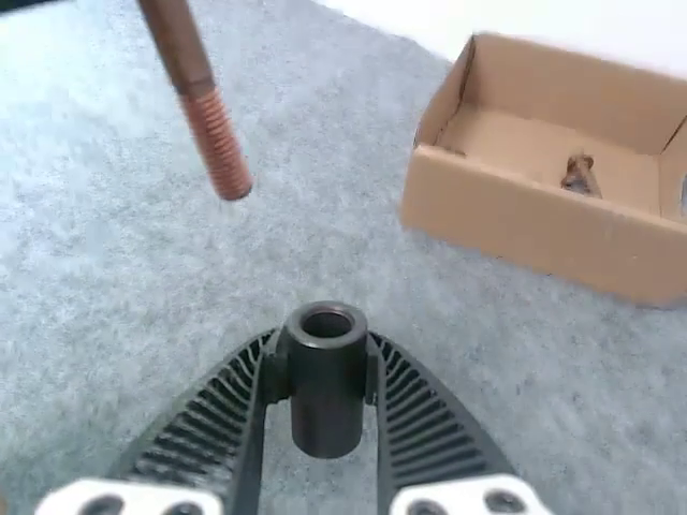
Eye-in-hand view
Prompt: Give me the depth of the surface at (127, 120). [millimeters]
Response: 408 millimeters

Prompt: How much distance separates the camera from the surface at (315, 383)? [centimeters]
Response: 11.9 centimeters

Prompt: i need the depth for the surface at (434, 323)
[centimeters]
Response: 30.3 centimeters

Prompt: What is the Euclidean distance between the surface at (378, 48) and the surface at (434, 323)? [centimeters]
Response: 34.0 centimeters

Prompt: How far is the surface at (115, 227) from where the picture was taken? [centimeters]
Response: 33.3 centimeters

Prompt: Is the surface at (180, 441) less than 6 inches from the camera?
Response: yep

